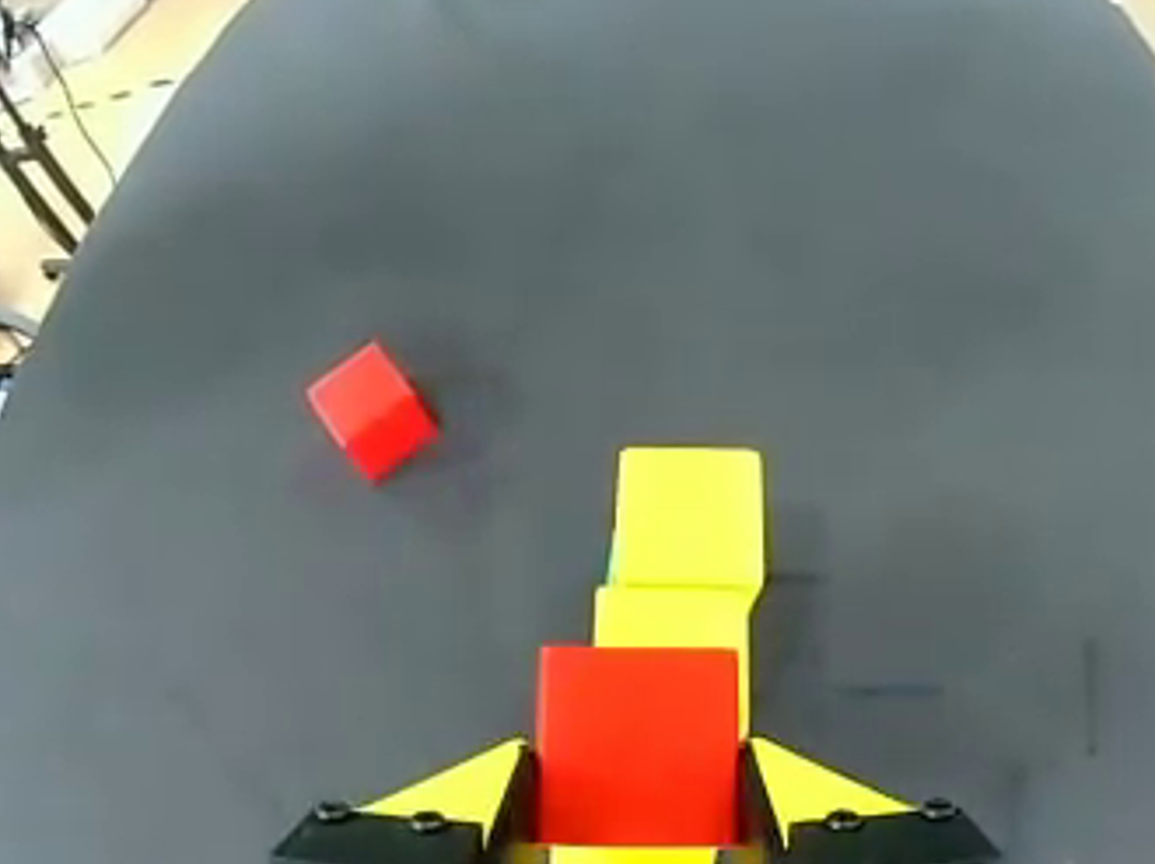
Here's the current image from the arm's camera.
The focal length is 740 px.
Using the wrist camera's axes, express the position of the yellow blocks at (687, 515) relative to the red block at (638, 739) as left/right, up/down and forward/back distances.
(1) right by 0.9 cm, down by 3.2 cm, forward by 5.9 cm
(2) right by 0.9 cm, up by 3.2 cm, forward by 5.9 cm
2
Is the red block at (638, 739) more than 8 cm wide from edge to edge?
(1) No
(2) Yes
1
